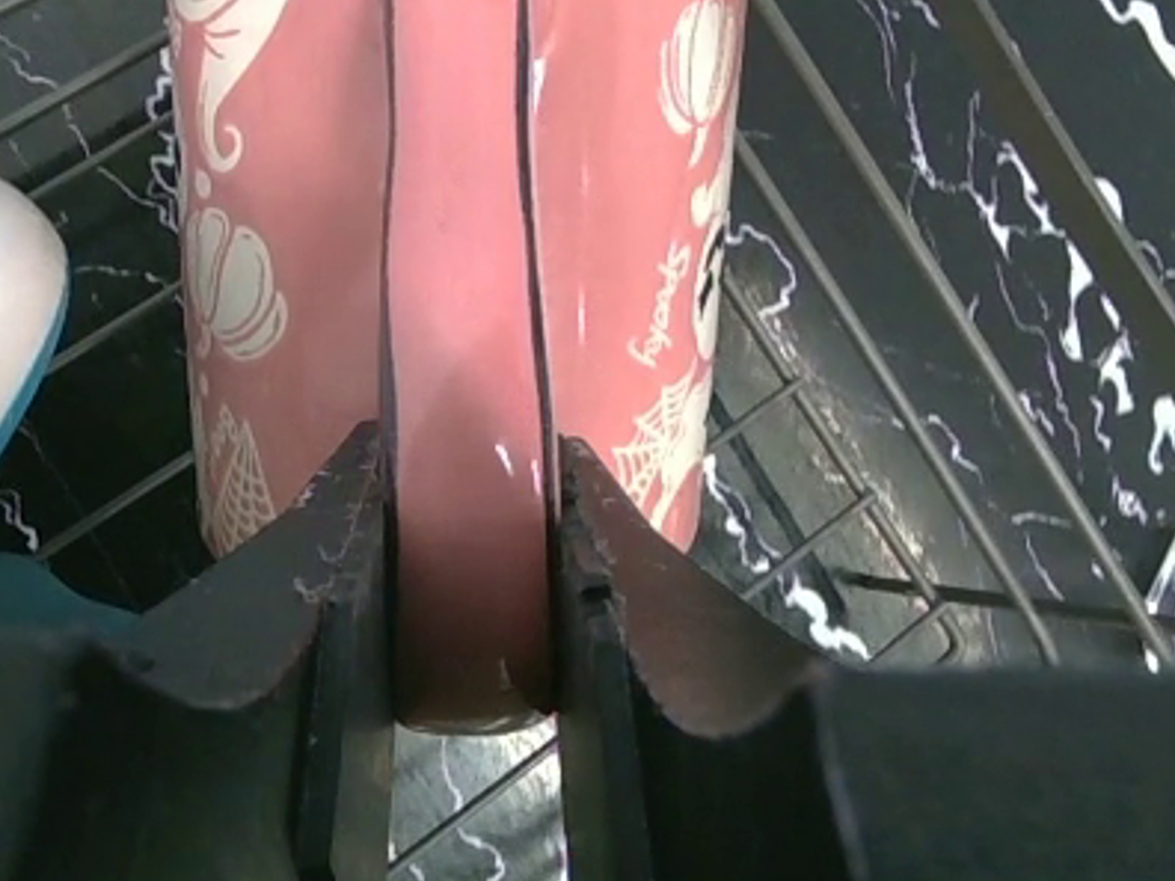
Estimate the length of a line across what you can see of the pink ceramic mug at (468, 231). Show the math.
True span ≈ 7.5 cm
Endpoints: (185, 231), (722, 231)
Span in pixels = 722 - 185 = 537 px
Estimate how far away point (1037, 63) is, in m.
0.31
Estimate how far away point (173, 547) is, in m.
0.25
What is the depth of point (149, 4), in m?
0.26
